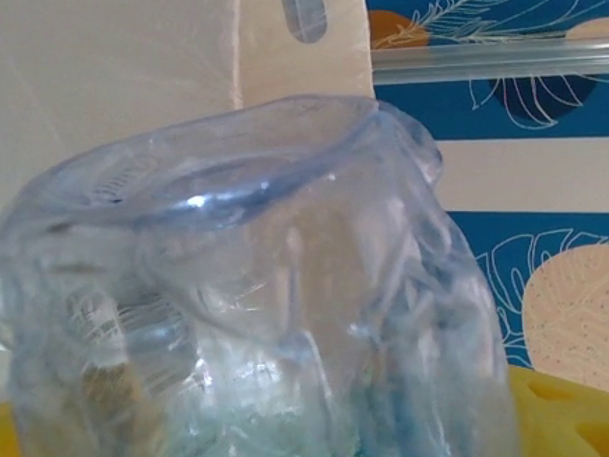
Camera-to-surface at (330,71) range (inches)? 15.0
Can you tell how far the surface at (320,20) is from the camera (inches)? 14.1
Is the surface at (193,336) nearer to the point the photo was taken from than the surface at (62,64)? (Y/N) Y
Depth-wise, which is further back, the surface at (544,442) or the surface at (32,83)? surface at (32,83)
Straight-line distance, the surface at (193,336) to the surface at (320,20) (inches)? 12.3
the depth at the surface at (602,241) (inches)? 29.3
